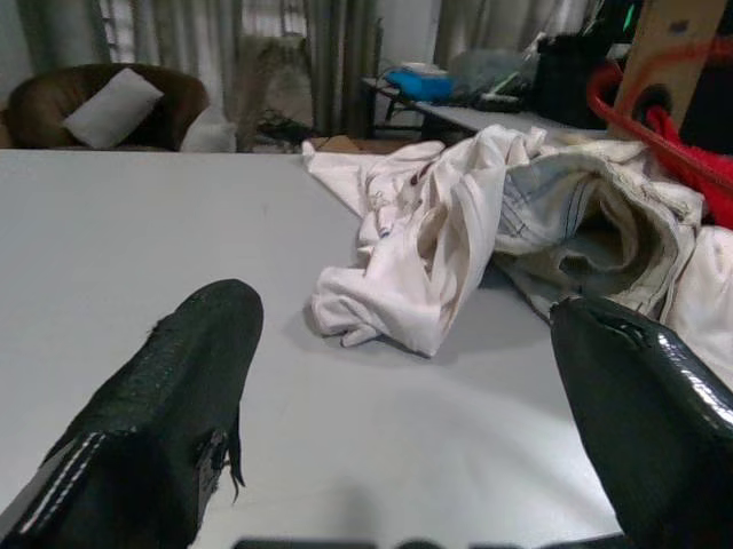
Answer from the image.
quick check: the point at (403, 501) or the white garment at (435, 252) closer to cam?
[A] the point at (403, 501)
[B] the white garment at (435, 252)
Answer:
A
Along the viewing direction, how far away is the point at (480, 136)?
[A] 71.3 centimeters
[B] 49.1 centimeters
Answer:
B
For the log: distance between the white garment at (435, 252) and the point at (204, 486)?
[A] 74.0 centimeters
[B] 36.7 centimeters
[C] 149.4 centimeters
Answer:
B
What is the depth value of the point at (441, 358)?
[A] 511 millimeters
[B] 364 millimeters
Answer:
B
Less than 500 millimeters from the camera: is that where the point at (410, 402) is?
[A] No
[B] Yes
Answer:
B
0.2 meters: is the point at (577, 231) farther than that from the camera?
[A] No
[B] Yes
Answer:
B
